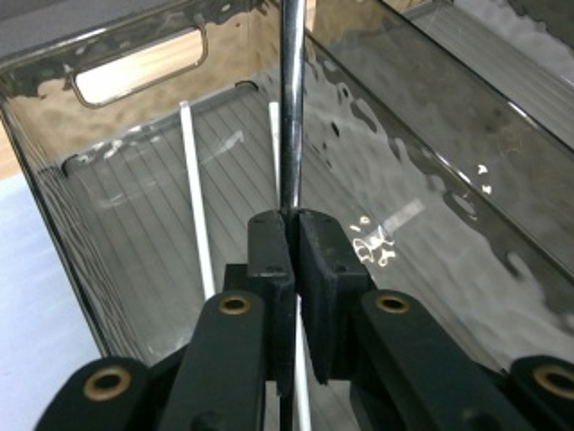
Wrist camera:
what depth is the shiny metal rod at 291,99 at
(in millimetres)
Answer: Along the camera's viewing axis, the shiny metal rod at 291,99 is 90 millimetres out.
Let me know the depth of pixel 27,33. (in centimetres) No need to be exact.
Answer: Looking through the camera, pixel 27,33 is about 129 centimetres away.
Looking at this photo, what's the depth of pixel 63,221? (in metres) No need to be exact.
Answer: The camera sees pixel 63,221 at a depth of 0.16 metres.
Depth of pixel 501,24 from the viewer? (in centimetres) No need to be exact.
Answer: The estimated depth of pixel 501,24 from the camera is 33 centimetres.
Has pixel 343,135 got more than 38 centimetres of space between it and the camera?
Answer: No.
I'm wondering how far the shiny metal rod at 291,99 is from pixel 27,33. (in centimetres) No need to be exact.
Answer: The distance of pixel 27,33 from the shiny metal rod at 291,99 is about 162 centimetres.
